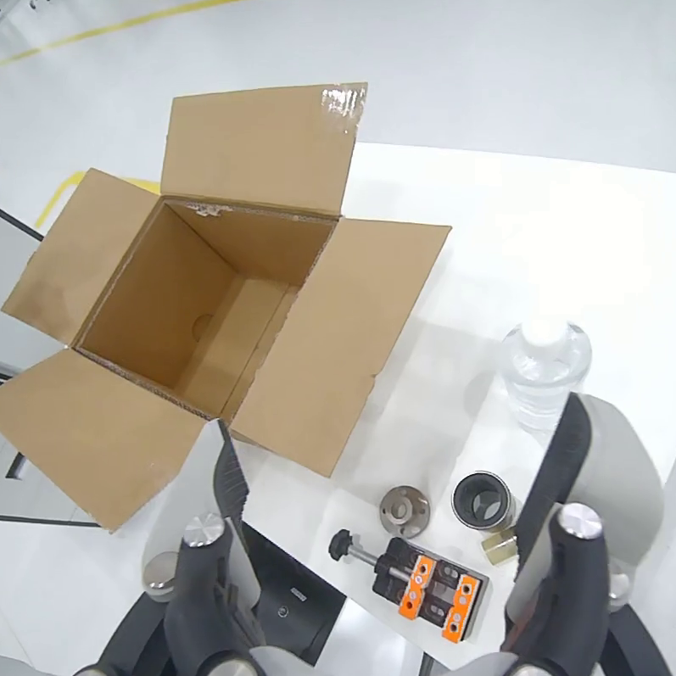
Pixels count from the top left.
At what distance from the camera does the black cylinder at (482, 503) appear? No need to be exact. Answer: 38 centimetres
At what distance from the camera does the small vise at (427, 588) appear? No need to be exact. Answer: 39 centimetres
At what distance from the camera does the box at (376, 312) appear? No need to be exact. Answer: 34 centimetres
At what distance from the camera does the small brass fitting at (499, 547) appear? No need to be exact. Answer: 38 centimetres
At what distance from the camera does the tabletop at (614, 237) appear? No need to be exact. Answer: 45 centimetres
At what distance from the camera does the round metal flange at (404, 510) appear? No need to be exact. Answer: 43 centimetres
